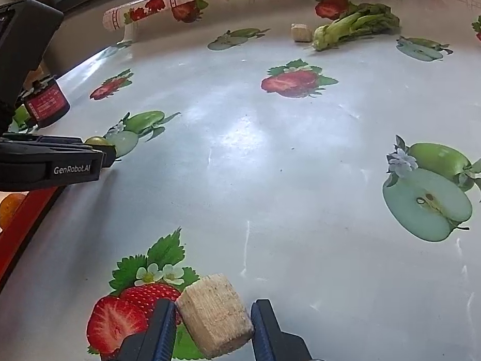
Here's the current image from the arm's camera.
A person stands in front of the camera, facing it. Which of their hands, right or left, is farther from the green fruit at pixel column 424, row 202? right
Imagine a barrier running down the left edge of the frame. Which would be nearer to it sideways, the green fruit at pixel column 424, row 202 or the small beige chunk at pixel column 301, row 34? the small beige chunk
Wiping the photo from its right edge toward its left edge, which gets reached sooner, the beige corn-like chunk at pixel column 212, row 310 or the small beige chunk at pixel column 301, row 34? the small beige chunk
